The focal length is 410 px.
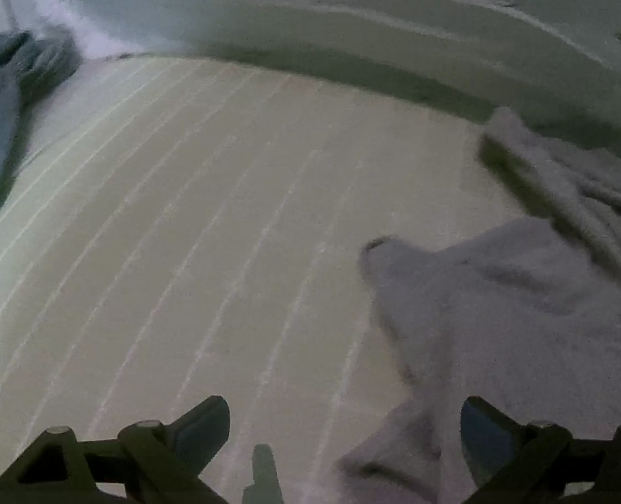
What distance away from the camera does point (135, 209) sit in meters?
0.277

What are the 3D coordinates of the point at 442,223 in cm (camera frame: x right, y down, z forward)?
(9.1, -2.1, 27.8)

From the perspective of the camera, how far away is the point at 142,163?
31.2cm

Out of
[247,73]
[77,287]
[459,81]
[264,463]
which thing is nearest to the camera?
[264,463]

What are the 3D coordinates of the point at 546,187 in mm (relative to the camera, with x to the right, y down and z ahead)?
(166, -50, 256)

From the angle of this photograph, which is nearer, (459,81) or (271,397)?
(271,397)

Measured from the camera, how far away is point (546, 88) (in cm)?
31.4

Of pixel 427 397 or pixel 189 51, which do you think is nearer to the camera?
pixel 427 397

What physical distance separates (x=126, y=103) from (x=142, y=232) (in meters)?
0.203

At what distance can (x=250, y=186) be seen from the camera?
294 mm

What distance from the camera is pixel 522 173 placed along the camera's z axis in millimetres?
277

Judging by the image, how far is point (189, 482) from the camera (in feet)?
0.224

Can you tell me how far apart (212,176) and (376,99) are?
190 millimetres

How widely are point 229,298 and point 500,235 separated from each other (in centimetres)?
17.5

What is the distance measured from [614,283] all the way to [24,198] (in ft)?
1.500

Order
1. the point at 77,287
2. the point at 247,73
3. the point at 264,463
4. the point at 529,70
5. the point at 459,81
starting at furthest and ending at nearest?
the point at 247,73 > the point at 459,81 > the point at 529,70 > the point at 77,287 > the point at 264,463

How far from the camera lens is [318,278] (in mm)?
242

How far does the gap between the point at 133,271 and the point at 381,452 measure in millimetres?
179

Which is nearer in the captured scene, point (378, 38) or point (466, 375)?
point (466, 375)

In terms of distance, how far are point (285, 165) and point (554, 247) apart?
0.203 meters

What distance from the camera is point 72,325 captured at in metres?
0.214

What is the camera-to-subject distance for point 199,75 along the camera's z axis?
1.372ft

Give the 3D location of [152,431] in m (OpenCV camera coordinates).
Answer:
(-0.041, 0.044, 0.091)
